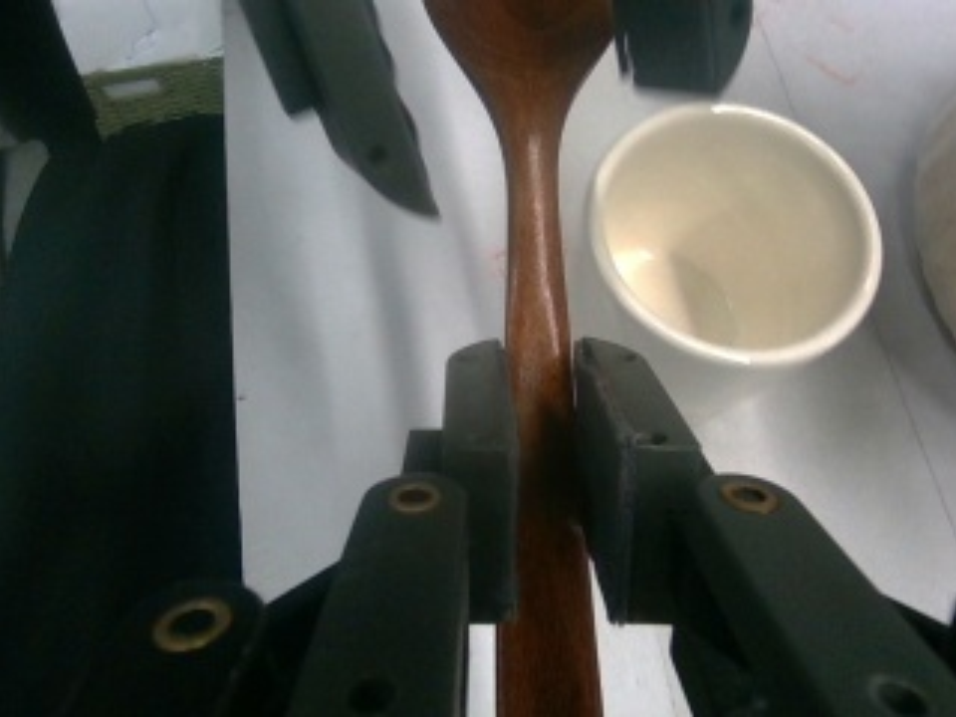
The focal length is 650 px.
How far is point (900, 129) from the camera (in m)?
0.231
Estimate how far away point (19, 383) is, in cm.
26.2
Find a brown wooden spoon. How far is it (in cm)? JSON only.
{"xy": [524, 46], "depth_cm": 10.0}
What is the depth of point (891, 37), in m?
0.244
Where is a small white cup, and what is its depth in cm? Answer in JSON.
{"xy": [733, 213], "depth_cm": 16.9}
